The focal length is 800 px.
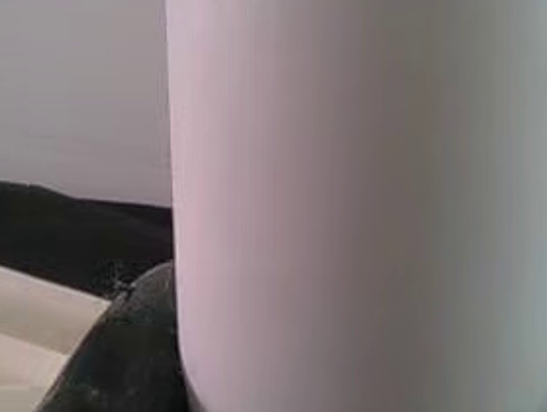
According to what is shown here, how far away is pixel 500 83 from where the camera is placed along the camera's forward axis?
0.183ft

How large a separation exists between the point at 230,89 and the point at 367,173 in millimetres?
12

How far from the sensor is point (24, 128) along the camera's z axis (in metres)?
0.53

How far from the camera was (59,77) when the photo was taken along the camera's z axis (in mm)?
525

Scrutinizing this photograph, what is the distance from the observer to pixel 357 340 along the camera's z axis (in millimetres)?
57

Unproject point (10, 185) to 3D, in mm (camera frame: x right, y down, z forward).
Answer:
(-181, -14, 546)

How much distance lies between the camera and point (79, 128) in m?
0.53

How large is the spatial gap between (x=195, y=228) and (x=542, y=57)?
29 millimetres

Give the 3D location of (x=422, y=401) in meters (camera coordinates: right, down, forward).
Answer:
(0.011, 0.014, 0.058)

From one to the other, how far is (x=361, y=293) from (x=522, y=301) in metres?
0.01

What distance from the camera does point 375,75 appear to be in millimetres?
55

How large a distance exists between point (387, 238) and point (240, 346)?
1.5 cm

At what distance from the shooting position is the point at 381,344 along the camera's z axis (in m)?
0.06

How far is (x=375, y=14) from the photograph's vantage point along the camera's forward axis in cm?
5.4

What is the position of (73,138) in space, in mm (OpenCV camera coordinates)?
(-134, -45, 532)

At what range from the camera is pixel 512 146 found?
57 millimetres
